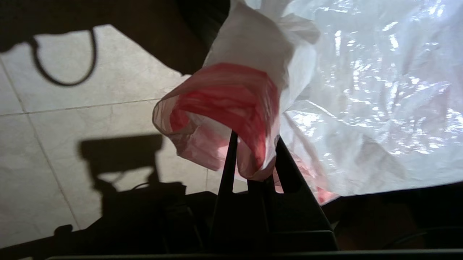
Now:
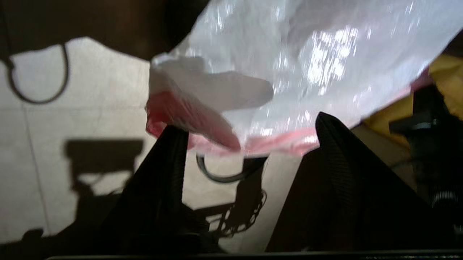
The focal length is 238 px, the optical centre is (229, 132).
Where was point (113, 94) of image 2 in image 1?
[123, 87]
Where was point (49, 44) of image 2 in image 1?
[40, 36]
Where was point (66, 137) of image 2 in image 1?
[79, 138]
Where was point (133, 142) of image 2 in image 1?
[152, 137]
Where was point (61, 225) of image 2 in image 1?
[89, 221]
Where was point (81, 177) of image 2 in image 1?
[101, 176]
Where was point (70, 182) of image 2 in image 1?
[91, 182]
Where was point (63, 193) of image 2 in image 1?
[85, 192]
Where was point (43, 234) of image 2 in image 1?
[73, 230]
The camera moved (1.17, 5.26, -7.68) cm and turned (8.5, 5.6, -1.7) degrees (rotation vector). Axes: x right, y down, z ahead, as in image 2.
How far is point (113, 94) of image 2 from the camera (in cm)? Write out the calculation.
Match in image 1: (123, 87)
Lens distortion: small
Without the rotation = (123, 87) rotated by (-8.5, -5.6, 1.7) degrees = (97, 118)
Parallax in y = 118 - 94 = 24 px
Pixels from centre = 118 - 132 = -14 px
Depth = (focal length * move down - pixels from centre * move ahead) / parallax = (238 * 5.26 - (-14) * (-7.68)) / 24 = (1251.88 - 107.52) / 24 = 1144.36 / 24 = 47.7 cm
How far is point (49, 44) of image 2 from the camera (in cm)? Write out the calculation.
Match in image 1: (40, 36)
Lens distortion: small
Without the rotation = (40, 36) rotated by (-8.5, -5.6, 1.7) degrees = (13, 63)
Parallax in x = 13 - 49 = -36 px
Pixels from centre = 13 - 229 = -216 px
Depth = (focal length * move right - pixels from centre * move ahead) / parallax = (238 * 1.17 - (-216) * (-7.68)) / (-36) = (278.46 - 1658.88) / (-36) = -1380.42 / (-36) = 38.3 cm
